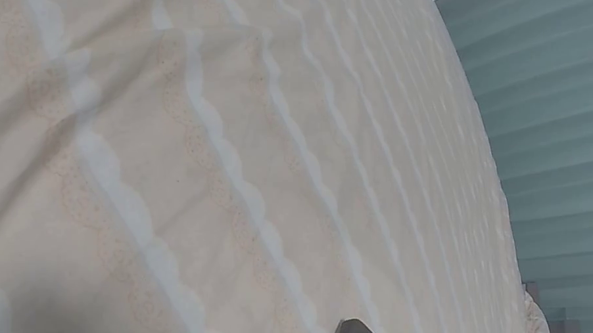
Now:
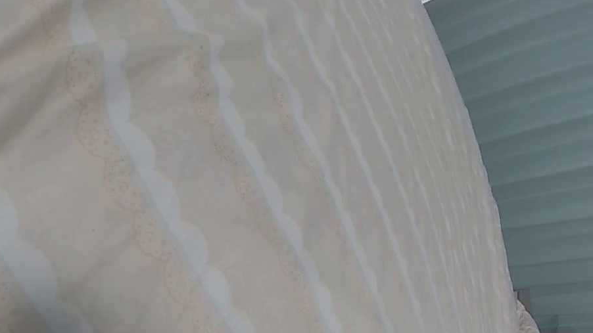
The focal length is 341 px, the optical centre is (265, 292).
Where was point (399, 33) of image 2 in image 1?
[413, 30]
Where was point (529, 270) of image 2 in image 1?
[537, 263]
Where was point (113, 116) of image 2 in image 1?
[190, 91]
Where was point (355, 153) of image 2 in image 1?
[378, 137]
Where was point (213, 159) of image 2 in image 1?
[267, 133]
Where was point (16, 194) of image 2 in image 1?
[118, 145]
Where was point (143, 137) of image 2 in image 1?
[214, 110]
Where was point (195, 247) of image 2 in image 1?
[255, 204]
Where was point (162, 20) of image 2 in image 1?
[221, 13]
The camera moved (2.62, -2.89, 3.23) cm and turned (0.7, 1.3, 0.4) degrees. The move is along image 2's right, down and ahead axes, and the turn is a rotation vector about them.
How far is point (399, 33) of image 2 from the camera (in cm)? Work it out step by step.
Match in image 1: (413, 30)
Lens distortion: too large to triangulate
Depth ~ 52.6 cm
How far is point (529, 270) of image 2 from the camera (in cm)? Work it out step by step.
Match in image 1: (537, 263)
Lens distortion: too large to triangulate
Depth ~ 142.7 cm
